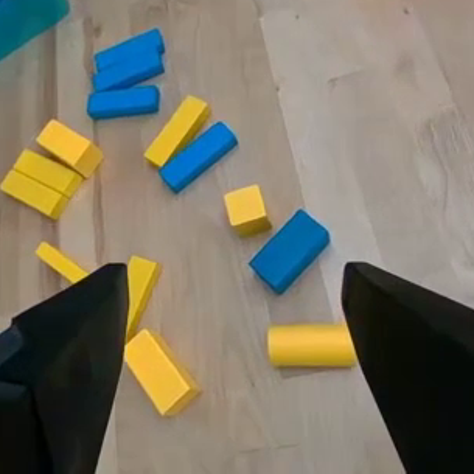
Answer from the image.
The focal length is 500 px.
- Which horizontal direction in the camera image points from the blue block at (302, 238) toward the short yellow block at (59, 139): left or right?
[1] right
[2] left
- [2]
- Hit the short yellow block at (59, 139) sideways toward the farthest side edge of the frame. Which way is that, left or right?
[1] right
[2] left
- [1]
